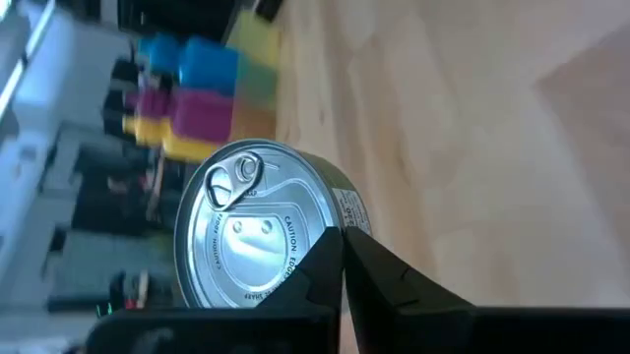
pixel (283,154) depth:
12.8 centimetres
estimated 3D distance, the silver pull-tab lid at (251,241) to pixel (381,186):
14.4 centimetres
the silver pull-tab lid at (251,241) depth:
13.2 centimetres
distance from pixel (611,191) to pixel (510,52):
9.0 centimetres
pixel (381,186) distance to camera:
25.1 centimetres
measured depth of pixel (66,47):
310.4 centimetres
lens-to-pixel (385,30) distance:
28.5 centimetres
